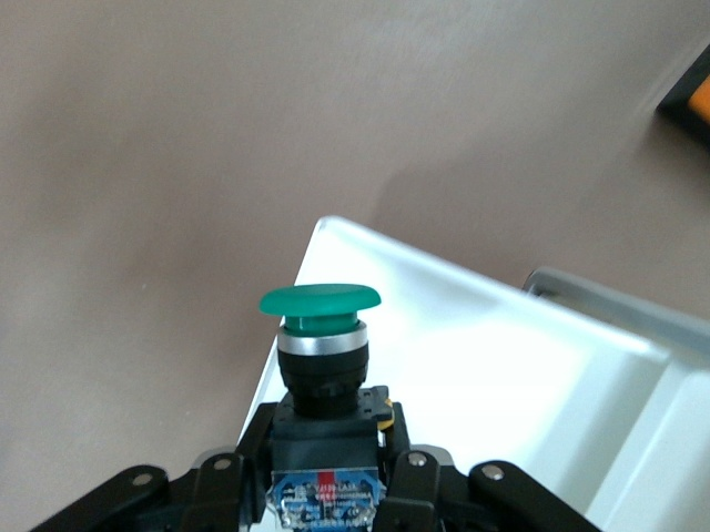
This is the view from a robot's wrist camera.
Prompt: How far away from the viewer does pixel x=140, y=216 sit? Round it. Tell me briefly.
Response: Maybe 32 cm.

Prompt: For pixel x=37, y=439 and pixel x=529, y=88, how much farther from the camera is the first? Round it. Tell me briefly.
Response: Around 6 cm, I think.

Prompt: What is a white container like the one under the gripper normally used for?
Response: It is normally used for holding or carrying things.

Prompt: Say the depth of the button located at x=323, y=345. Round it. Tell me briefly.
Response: Somewhere near 13 cm.

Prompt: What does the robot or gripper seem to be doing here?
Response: It seems to be holding or reaching over something near a white tray, though the exact task isn't clear.

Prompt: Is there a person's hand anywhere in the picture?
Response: No, there isn't one.

